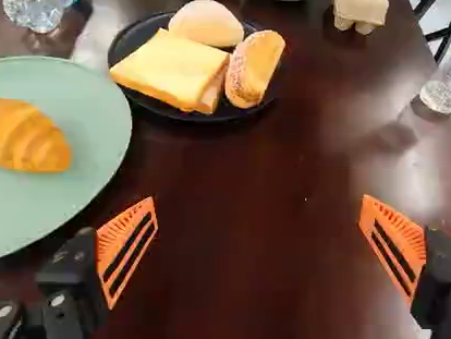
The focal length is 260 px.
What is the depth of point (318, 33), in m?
0.51
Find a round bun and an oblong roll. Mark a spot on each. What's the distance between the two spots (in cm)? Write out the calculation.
Round bun: pixel (208, 22), depth ≈ 38.6 cm
Oblong roll: pixel (256, 68), depth ≈ 32.5 cm
Difference in the image plane ≈ 11.1 cm
Depth difference = 38.6 - 32.5 = 6.1 cm
Total distance = sqrt(difference in the image plane^2 + depth difference^2) = sqrt(11.1^2 + 6.1^2) = 12.7 cm
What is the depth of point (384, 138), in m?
0.37
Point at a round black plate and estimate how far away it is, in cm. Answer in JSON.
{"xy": [159, 103], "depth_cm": 32.5}
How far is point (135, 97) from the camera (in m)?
0.32
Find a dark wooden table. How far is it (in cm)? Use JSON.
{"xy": [258, 200], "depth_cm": 28.4}
